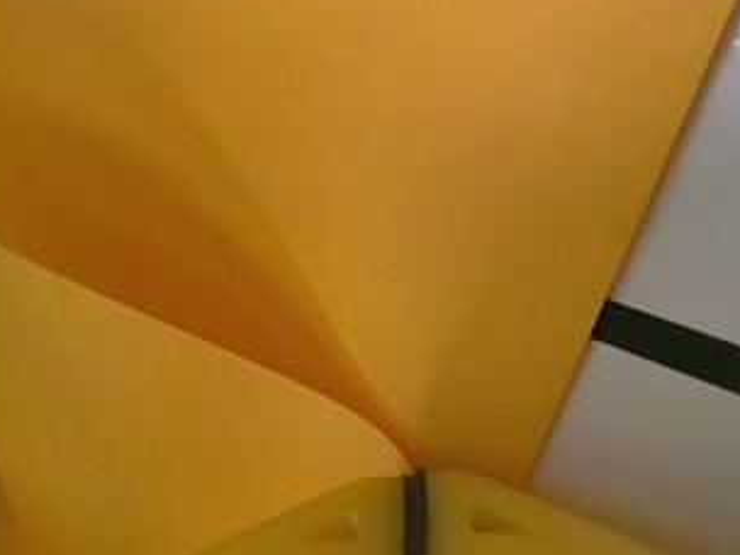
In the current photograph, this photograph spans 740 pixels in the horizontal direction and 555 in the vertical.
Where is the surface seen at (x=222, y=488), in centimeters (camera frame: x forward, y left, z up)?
(11.7, 1.7, -2.5)

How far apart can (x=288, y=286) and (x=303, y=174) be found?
0.013 metres

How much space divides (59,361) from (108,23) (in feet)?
0.144

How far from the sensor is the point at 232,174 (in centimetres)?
10.7

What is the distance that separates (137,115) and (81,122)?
0.011 meters

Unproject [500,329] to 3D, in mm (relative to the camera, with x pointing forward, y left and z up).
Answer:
(90, -12, -5)

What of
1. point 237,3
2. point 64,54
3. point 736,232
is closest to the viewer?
point 736,232

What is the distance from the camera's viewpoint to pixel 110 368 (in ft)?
0.402

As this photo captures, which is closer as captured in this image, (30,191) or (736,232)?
(736,232)

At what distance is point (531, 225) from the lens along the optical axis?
85 mm

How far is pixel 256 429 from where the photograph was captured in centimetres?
11.2

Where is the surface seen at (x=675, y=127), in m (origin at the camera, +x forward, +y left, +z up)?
(0.075, -0.024, 0.012)

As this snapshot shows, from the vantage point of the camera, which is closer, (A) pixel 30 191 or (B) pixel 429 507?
(B) pixel 429 507

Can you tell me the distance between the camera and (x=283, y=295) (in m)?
0.106

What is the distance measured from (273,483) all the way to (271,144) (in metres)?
0.039

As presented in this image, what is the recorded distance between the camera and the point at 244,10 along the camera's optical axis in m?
0.101

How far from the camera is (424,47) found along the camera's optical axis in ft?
0.287

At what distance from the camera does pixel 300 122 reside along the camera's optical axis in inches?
3.91

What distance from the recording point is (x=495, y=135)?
0.085 meters

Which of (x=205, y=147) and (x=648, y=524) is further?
(x=205, y=147)

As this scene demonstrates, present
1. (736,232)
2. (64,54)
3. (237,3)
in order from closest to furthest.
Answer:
1. (736,232)
2. (237,3)
3. (64,54)
